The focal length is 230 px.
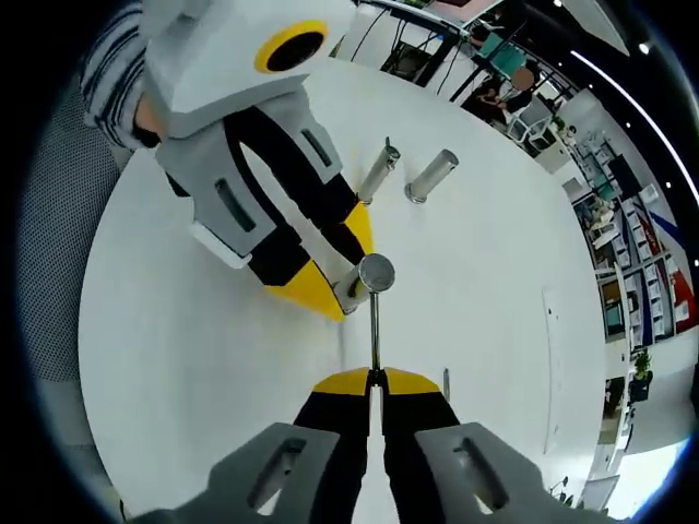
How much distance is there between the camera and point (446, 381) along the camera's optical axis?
177 mm

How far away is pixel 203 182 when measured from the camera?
70mm

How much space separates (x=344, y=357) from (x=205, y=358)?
0.10m

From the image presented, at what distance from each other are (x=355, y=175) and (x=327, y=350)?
163 mm

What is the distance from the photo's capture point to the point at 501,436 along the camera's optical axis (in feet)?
0.58

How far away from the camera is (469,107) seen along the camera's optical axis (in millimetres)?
1530

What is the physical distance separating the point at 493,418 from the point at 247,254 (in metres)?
0.27

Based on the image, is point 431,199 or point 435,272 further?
point 431,199

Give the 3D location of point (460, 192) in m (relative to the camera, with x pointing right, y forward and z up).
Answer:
(0.127, 0.274, 0.097)

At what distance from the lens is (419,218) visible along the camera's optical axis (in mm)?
227

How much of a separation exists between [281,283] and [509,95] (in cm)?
241.1

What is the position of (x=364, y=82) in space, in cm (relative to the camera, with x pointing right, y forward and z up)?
(0.2, 30.6, 32.0)

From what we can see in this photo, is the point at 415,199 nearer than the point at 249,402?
No

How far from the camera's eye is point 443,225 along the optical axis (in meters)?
0.24

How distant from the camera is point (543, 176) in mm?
527

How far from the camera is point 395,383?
9.3cm

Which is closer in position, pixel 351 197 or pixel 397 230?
pixel 351 197
